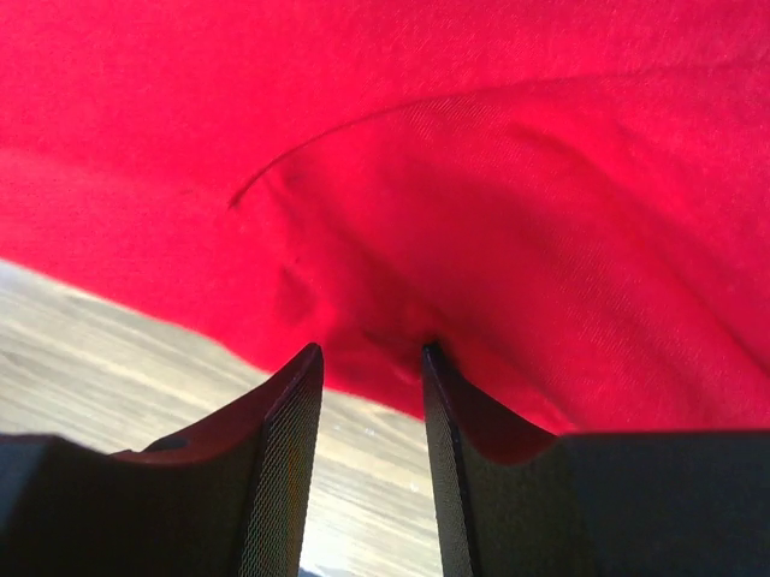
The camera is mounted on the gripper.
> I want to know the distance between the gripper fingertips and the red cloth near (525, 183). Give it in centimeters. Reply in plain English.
Right now, the red cloth near (525, 183) is 7.0 cm from the gripper tips.
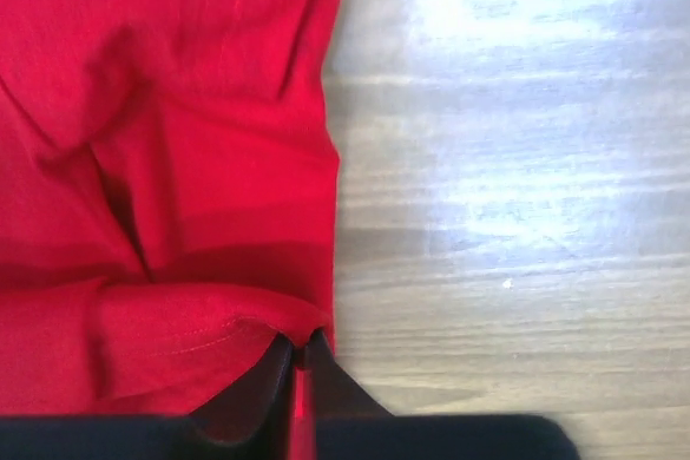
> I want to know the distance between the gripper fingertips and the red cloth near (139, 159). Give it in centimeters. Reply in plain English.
Right now, the red cloth near (139, 159) is 7.6 cm from the gripper tips.
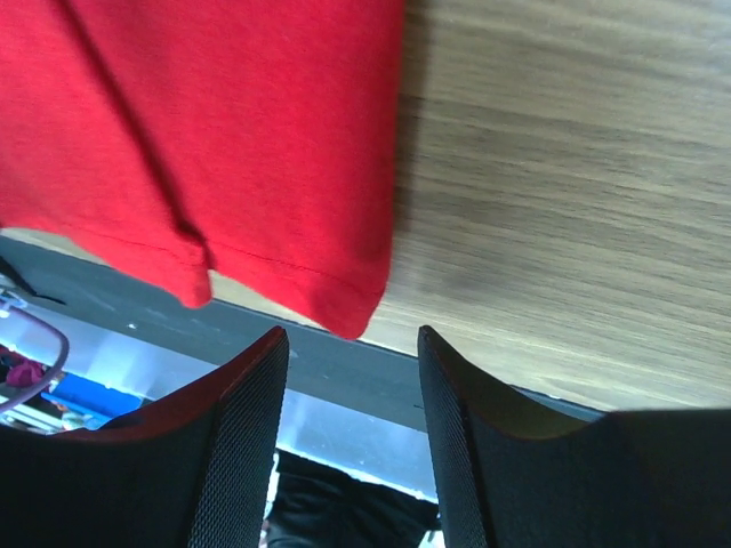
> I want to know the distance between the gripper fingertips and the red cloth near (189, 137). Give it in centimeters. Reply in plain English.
Right now, the red cloth near (189, 137) is 7.7 cm from the gripper tips.
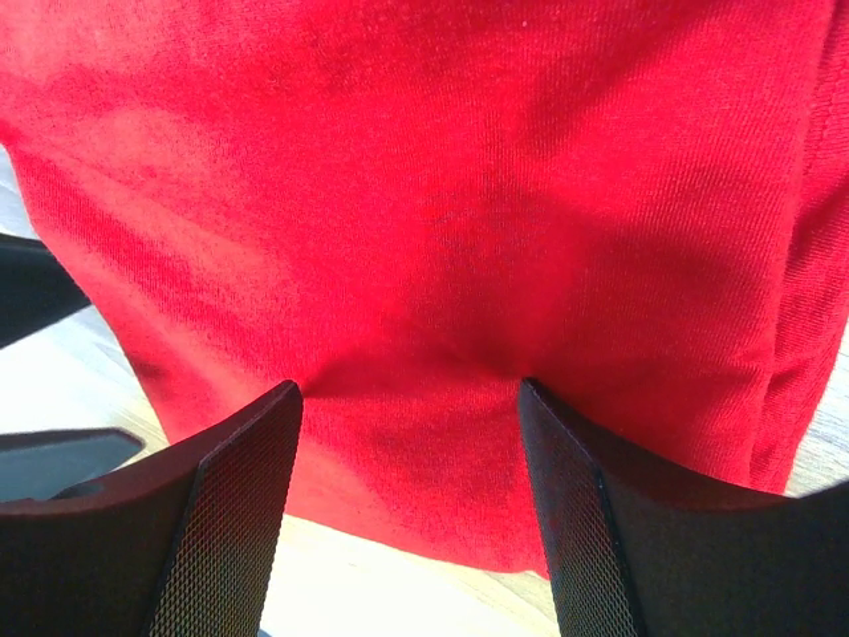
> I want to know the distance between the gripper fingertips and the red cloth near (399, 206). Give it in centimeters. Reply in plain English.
Right now, the red cloth near (399, 206) is 5.4 cm from the gripper tips.
